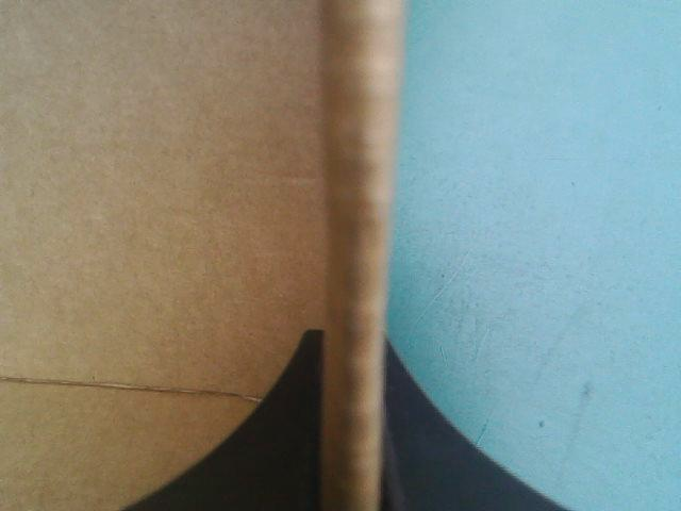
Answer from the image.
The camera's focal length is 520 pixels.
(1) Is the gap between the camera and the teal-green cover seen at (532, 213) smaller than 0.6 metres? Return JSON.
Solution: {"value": true}
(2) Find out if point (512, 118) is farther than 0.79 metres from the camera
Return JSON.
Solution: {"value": false}
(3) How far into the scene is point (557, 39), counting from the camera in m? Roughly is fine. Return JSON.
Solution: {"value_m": 0.42}
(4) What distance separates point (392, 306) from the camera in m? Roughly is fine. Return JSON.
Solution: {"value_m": 0.39}
